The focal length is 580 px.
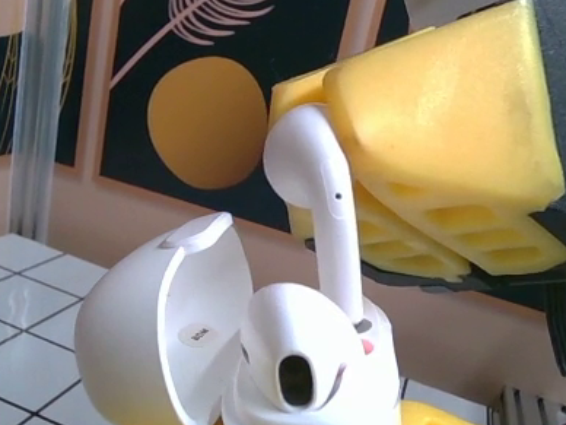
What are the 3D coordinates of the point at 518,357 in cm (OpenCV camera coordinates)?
(30.2, 18.5, 72.3)

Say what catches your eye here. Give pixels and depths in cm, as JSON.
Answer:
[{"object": "earbud", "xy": [317, 186], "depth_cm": 8.0}, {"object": "lid", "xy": [152, 324], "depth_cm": 6.3}]

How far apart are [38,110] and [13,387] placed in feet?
1.459

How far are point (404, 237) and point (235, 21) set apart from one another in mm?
694

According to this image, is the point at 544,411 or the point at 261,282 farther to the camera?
the point at 261,282

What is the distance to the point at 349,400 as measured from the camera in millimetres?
61

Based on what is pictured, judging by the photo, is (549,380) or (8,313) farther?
(549,380)

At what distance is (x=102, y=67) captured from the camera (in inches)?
32.26

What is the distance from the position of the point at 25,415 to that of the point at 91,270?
0.315 m

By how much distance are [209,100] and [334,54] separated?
18.1 centimetres

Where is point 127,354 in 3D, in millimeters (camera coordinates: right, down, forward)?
(-17, 15, 63)

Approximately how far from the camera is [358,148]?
0.082 m

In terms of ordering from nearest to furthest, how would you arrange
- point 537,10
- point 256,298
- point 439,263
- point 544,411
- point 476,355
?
point 256,298
point 537,10
point 439,263
point 544,411
point 476,355

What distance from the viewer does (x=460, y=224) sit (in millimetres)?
97

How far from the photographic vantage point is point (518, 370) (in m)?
0.726

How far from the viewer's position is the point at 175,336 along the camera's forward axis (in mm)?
78

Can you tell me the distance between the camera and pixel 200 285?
0.282ft

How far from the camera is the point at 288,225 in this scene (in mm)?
785
